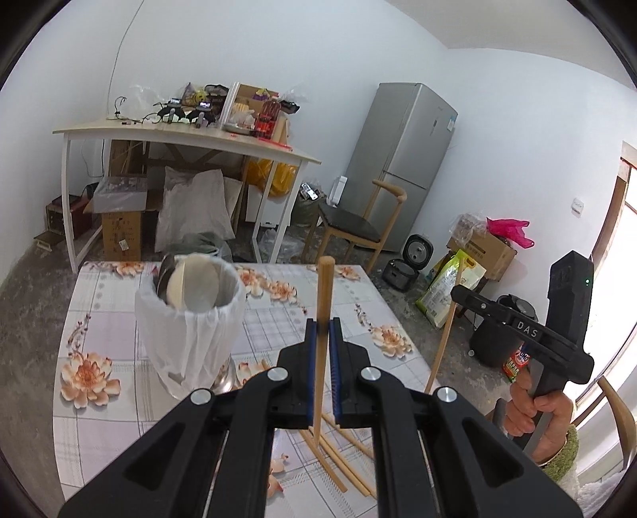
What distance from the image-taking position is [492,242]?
4.476 feet

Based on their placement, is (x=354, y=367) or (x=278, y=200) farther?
(x=278, y=200)

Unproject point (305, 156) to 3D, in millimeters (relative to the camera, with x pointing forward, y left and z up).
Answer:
(903, 54, 443)

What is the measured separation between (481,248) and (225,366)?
5.660 ft

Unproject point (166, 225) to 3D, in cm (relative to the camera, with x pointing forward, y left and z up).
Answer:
(112.4, 82.4, 23.2)

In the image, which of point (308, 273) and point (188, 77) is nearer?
point (308, 273)

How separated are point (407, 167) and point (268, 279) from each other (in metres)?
1.812

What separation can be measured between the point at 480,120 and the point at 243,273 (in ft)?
7.931

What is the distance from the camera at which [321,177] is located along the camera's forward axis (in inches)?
89.75

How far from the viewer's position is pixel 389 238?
2.248 m

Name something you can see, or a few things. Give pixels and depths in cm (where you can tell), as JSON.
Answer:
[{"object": "table", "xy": [100, 414]}, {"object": "holder", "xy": [191, 331], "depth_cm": 18.8}]

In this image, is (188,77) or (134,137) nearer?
(134,137)

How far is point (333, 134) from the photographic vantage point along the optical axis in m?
2.072

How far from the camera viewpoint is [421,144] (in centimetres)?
176.1

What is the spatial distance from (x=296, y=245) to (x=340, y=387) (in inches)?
65.54

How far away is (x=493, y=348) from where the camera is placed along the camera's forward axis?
4.174ft

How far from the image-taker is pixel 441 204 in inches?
80.47

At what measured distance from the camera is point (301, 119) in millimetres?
1896
